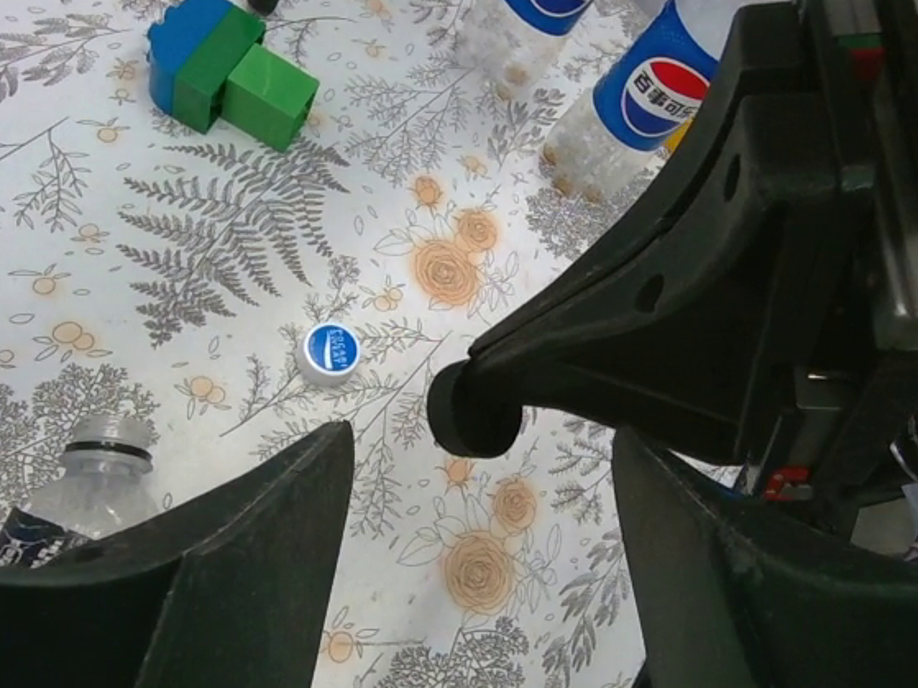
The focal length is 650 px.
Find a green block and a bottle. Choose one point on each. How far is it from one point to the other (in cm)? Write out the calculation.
Green block: pixel (268, 94), depth: about 33.4 cm
Bottle: pixel (97, 499), depth: about 22.5 cm
Offset across the image: about 19.0 cm
Depth offset = 33.4 - 22.5 = 10.9 cm
Distance = sqrt(offset across the image^2 + depth offset^2) = sqrt(19.0^2 + 10.9^2) = 21.9 cm
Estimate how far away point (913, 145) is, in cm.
9.8
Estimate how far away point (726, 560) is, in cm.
8.0
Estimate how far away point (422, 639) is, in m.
0.306
